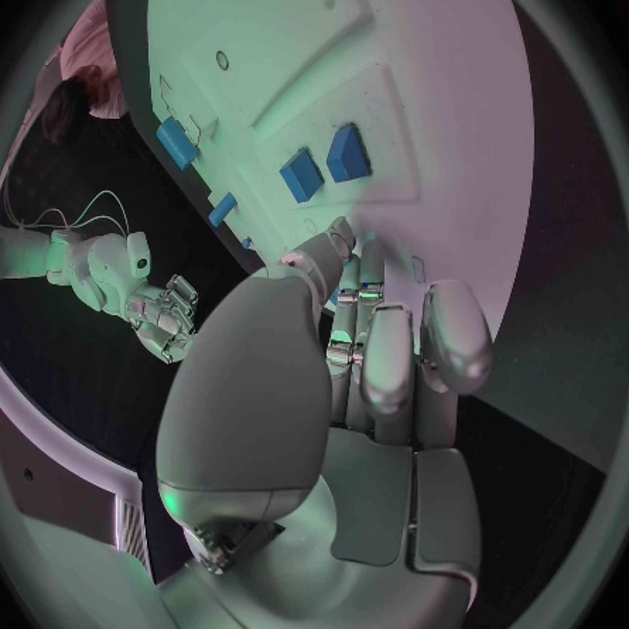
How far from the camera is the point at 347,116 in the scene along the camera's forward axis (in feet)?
0.228

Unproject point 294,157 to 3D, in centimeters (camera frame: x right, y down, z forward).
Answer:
(-1.1, -7.5, 9.9)

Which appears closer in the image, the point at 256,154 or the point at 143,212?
the point at 256,154

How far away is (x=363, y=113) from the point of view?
0.210 ft

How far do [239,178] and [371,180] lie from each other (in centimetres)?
16.0

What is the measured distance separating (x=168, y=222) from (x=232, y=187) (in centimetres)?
62.3

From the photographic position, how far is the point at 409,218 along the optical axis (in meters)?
0.097

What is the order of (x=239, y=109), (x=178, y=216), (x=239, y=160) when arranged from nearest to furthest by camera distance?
(x=239, y=109)
(x=239, y=160)
(x=178, y=216)

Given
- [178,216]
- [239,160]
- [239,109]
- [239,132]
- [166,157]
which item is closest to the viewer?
[239,109]

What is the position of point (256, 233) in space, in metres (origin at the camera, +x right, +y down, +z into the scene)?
(-0.080, -0.090, 0.251)

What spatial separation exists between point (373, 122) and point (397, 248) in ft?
0.229

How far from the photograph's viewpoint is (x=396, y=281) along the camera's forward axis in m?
0.146

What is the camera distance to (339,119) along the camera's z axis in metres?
0.072

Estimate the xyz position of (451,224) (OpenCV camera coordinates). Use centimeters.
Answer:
(7.0, -3.7, 8.0)

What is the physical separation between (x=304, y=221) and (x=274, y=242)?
7.8 cm

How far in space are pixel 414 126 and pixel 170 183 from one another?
0.757 metres

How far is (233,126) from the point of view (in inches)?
4.99

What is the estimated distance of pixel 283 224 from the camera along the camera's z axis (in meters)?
0.206

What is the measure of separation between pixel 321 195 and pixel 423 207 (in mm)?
67

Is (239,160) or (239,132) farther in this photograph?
(239,160)

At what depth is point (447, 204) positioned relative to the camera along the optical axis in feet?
0.244

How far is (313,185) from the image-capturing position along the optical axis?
0.107m

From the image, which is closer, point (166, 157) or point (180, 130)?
point (180, 130)
